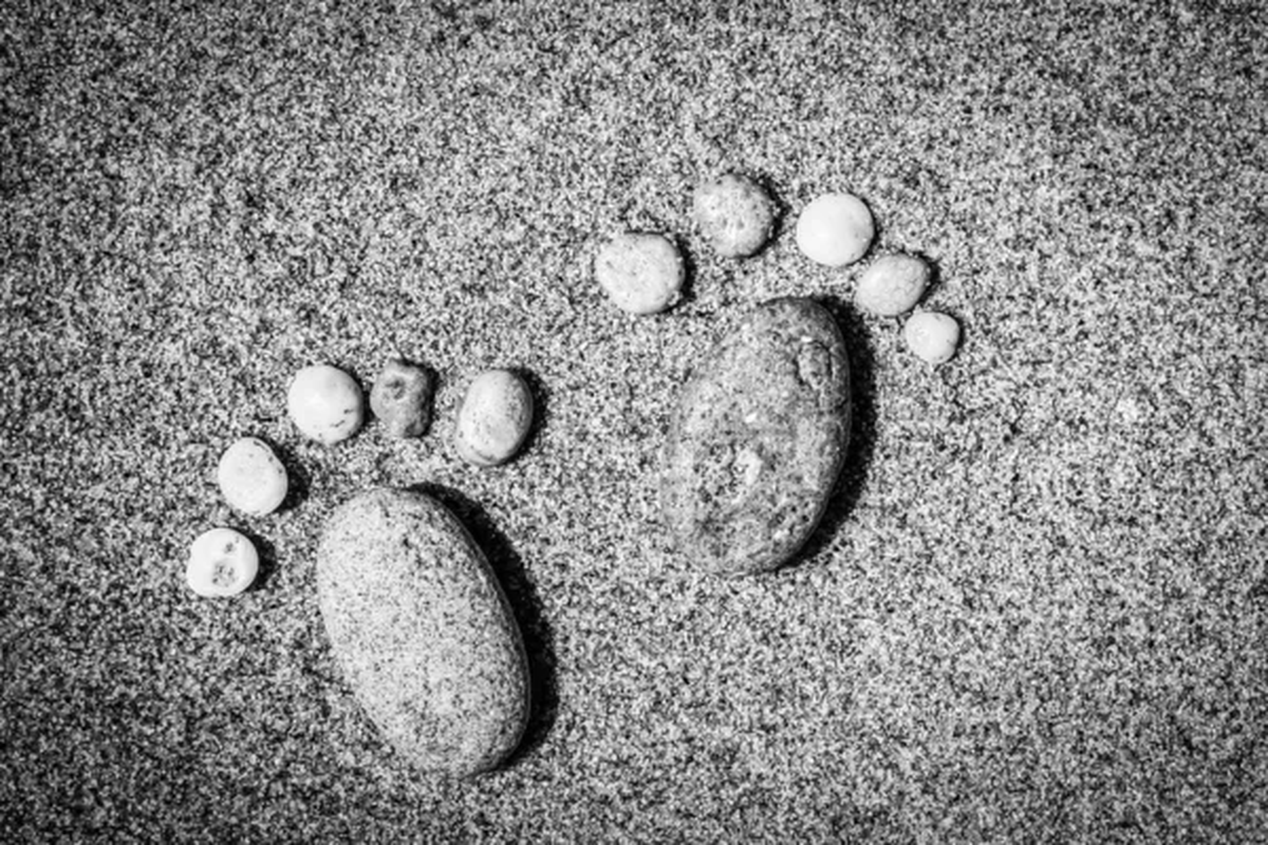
1. How far away from the viewer does the small round pebble at pixel 493,419 sit, in centimetres?
That's 31.3 cm.
2. does the camera sit more than 60 cm from the speckled stone at pixel 423,632
Nope
3. Depth reading at the spot at pixel 687,142, in centimetres?
I'd say 32.5 cm.
4. What is the Euclidean distance between the small round pebble at pixel 493,419 and the speckled stone at pixel 423,632, in centimetres?
Close to 4.7 cm.
